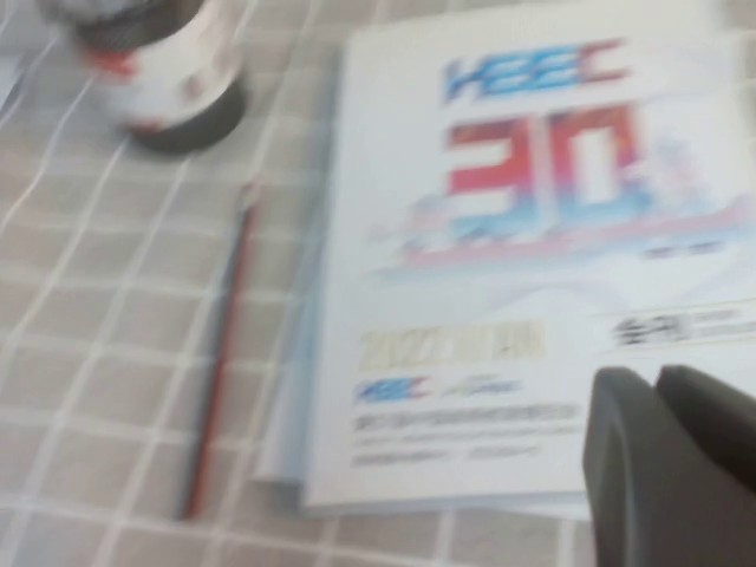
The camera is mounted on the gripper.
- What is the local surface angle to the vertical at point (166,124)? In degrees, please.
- About 4 deg
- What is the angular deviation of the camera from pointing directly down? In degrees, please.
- About 34 deg
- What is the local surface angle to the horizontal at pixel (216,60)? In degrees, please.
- About 87 deg
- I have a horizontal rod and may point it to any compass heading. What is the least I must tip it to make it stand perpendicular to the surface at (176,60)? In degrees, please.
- About 1 deg
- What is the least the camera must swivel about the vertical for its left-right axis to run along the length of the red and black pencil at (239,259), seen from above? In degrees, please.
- About 87 deg
